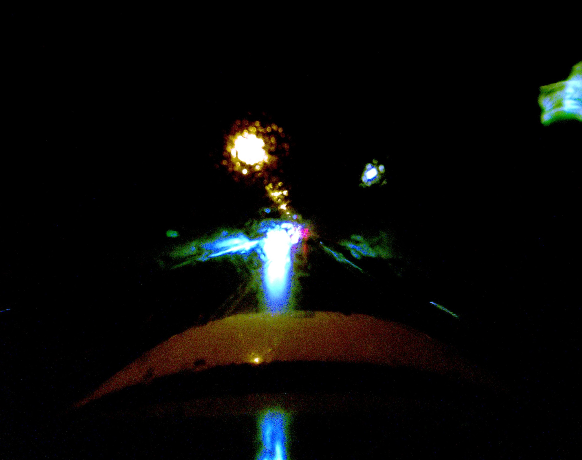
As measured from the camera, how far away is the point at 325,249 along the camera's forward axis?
16.3m

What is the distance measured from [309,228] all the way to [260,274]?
63.4ft

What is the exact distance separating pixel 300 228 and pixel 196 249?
14.5 metres

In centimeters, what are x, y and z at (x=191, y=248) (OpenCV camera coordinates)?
(-629, 121, 1326)

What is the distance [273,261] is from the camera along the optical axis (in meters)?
10.7

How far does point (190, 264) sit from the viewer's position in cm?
997

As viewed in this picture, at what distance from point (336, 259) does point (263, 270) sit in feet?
13.0

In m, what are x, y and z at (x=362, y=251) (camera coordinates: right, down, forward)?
(3.80, 1.27, 12.31)

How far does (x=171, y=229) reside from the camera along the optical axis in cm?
1152

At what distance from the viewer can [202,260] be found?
37.2ft

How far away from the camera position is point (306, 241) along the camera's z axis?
87.1 feet

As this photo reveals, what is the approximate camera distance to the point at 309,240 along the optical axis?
87.3ft

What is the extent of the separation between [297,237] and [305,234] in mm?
998

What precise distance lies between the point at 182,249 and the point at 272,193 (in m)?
9.59

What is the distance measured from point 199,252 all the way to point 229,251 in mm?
2229

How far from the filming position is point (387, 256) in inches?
350

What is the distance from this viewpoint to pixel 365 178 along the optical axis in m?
9.29

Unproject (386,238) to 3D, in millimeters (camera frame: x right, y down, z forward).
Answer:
(3924, 402, 9390)
